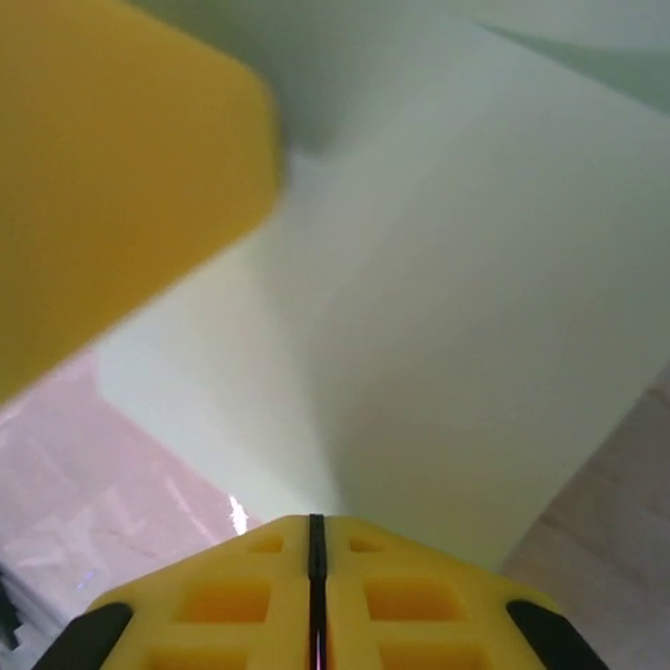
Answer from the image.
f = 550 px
the paper at [483, 321] left/right of gripper	Right.
the paper at [483, 321] vertical displacement from gripper boresight, wrist camera	Up: 5 cm.
